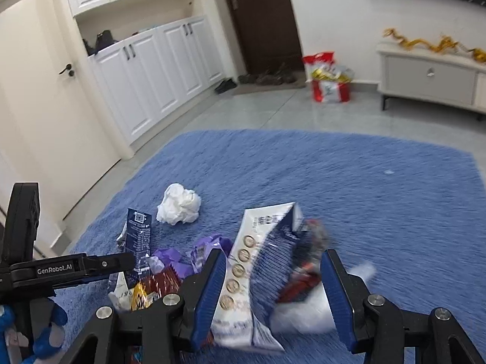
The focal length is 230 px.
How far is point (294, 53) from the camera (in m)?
2.09
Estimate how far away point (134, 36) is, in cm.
134.6
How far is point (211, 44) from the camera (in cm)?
211.9
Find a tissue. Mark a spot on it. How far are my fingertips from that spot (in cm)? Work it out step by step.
Where the fingertips would meet: pixel (273, 259), depth ≈ 12.9 cm
Tissue: pixel (179, 204), depth ≈ 25.7 cm
Forward = object depth - fingertip depth = 25.7 - 12.9 = 12.8 cm
Right of the fingertips ≈ -10.8 cm
Down from the fingertips ≈ -2.6 cm
Distance = √(forward² + right² + down²) = √(12.8² + (-10.8)² + (-2.6)²) = 16.9 cm
